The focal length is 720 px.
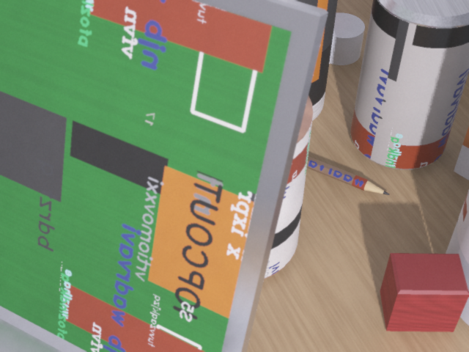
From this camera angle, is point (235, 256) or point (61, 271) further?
point (61, 271)

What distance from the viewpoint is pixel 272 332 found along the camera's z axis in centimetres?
39.9

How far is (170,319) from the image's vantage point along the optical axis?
0.331 metres

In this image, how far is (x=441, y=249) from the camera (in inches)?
17.34

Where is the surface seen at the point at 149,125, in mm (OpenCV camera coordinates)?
(-35, -21, 296)

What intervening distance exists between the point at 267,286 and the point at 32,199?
0.149 meters

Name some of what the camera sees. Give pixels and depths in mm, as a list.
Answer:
- block [423, 292]: 373 mm

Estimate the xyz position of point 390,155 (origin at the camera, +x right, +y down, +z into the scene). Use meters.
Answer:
(0.103, -0.013, 0.475)

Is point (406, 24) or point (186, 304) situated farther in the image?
point (406, 24)

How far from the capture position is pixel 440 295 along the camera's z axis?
373mm

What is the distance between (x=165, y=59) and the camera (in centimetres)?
28.1

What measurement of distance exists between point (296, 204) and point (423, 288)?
80 millimetres

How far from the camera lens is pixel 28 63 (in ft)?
1.028

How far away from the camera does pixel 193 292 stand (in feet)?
1.045

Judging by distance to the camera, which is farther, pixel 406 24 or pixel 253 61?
pixel 406 24

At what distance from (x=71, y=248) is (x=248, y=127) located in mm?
120

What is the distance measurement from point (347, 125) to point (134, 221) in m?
0.242

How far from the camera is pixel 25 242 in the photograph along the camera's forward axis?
1.171 ft
